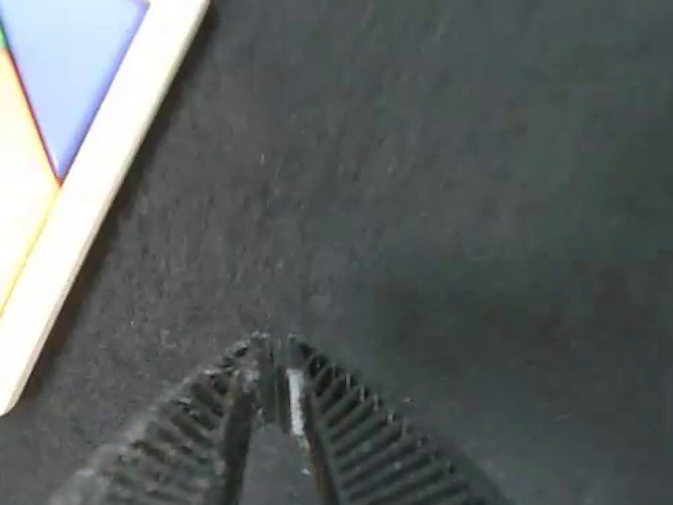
Input: Camera-to-pixel (91, 193) range (centimetres)?
Output: 15.5
Input: Say whether pixel (2, 204) is located less than 7.2cm from the camera that shot this. True or false?
Output: False
Input: Would you say pixel (634, 436) or pixel (87, 208) is farther from the camera?
Output: pixel (634, 436)
Input: Say the depth of pixel (440, 411). (in centimetres)
Output: 17.8
